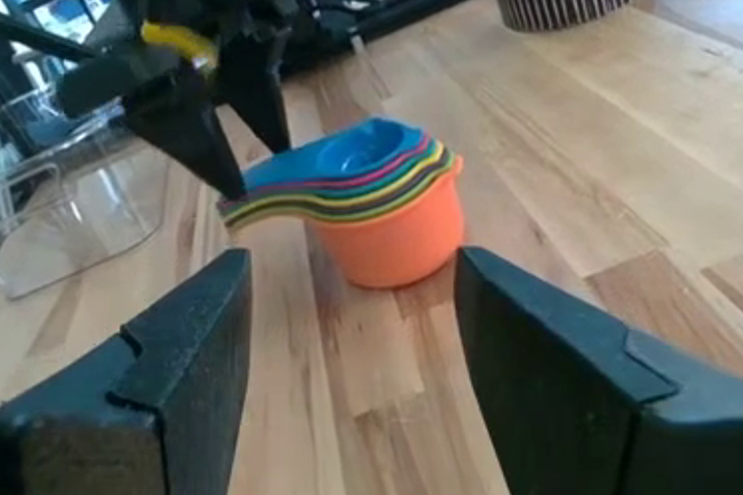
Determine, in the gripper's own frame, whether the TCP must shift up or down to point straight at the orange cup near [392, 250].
down
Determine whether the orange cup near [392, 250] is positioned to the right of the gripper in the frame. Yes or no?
yes
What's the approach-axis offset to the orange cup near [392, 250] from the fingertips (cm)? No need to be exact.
21 cm
